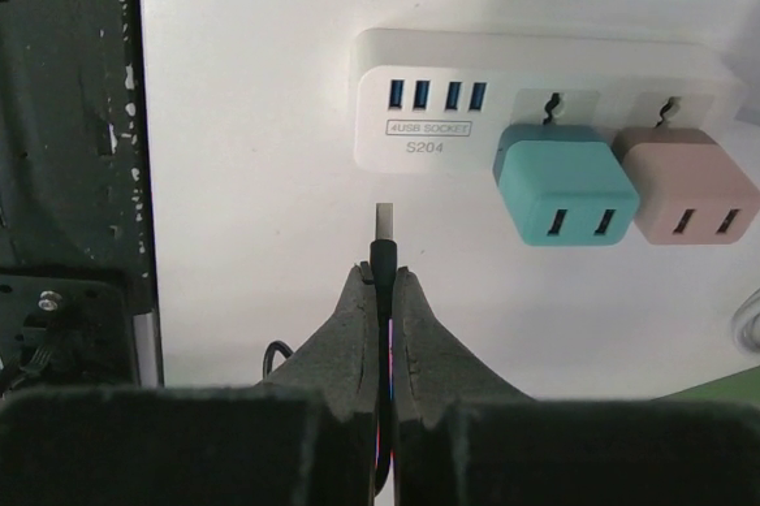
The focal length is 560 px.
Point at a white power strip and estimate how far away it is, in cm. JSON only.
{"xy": [486, 79], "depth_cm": 20.9}
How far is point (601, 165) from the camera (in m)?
0.205
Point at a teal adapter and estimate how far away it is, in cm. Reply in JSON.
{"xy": [565, 187], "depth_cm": 19.4}
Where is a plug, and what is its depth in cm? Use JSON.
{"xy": [699, 194], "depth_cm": 20.0}
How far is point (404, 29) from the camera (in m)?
0.224
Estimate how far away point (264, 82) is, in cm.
23.3
